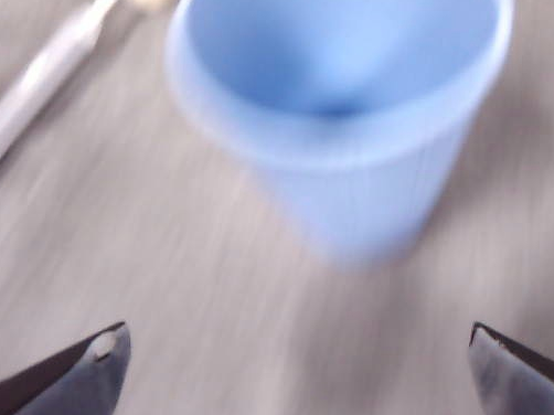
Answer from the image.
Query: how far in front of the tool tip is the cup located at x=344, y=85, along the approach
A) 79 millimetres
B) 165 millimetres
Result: A
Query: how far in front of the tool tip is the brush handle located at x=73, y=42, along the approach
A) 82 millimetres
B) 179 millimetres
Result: B
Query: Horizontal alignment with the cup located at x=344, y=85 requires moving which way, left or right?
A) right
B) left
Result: A
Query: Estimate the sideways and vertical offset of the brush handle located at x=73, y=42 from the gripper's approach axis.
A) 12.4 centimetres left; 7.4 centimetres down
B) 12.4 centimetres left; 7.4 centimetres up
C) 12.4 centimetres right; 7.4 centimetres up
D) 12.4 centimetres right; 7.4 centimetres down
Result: B
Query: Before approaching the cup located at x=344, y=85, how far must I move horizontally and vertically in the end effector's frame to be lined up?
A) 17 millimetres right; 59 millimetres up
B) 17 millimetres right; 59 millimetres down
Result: A
